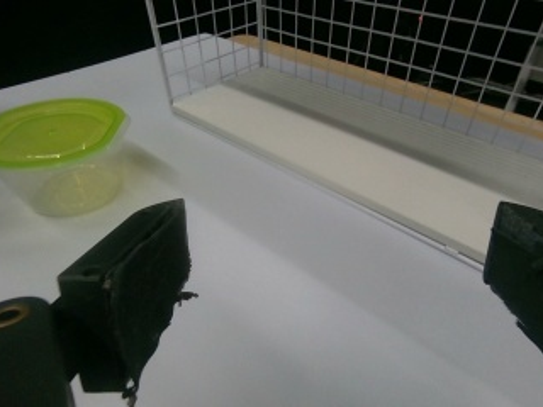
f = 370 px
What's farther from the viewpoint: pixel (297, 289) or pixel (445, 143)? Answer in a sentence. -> That's pixel (445, 143).
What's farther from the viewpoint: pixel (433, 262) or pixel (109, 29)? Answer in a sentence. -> That's pixel (109, 29).
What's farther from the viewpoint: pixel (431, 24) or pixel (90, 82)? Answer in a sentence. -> That's pixel (90, 82).
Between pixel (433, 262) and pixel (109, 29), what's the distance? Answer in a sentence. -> My estimate is 622 millimetres.
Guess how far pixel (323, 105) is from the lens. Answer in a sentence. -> That's 422 millimetres.
